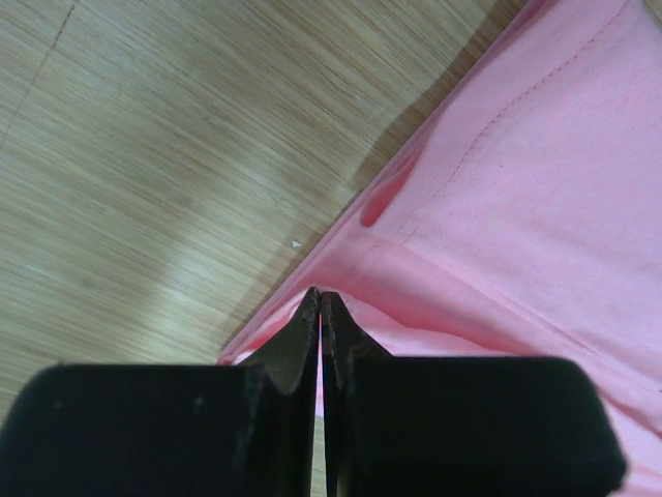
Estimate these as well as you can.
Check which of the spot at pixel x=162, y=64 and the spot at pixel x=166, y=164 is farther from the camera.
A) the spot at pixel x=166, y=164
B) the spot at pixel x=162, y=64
A)
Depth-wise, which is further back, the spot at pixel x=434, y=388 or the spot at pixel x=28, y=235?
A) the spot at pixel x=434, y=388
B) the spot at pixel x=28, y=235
B)
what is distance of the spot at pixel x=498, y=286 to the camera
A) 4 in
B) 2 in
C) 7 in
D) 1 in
C)
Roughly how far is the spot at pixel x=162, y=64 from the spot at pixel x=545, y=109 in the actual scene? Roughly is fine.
5 in
